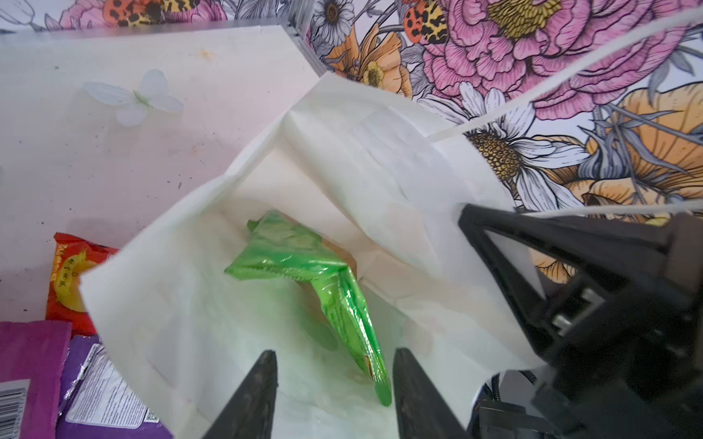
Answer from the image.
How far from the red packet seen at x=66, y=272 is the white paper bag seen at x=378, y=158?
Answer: About 331 millimetres.
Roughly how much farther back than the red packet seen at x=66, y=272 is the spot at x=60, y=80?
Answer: About 82 millimetres.
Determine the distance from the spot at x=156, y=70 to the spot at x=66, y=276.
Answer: About 319 millimetres.
